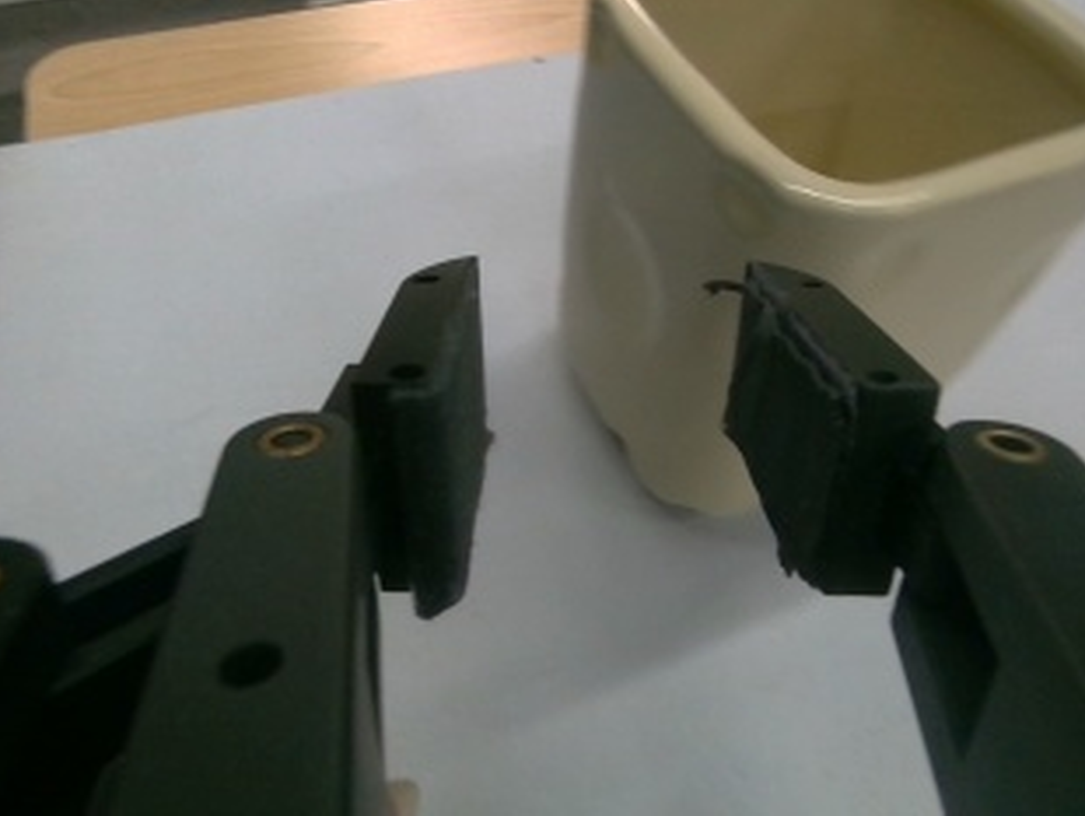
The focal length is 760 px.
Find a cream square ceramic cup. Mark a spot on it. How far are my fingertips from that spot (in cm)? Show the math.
Where the fingertips would meet: pixel (593, 363), depth: about 10.8 cm
Cream square ceramic cup: pixel (862, 127), depth: about 18.2 cm
Ahead = object depth - fingertip depth = 18.2 - 10.8 = 7.4 cm
Right of the fingertips: about 6.8 cm
Down from the fingertips: about -6.0 cm
Distance = sqrt(ahead^2 + right^2 + down^2) = sqrt(7.4^2 + 6.8^2 + (-6.0)^2) = 11.7 cm
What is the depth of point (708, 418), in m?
0.161
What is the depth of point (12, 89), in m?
1.278
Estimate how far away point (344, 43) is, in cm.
34.4
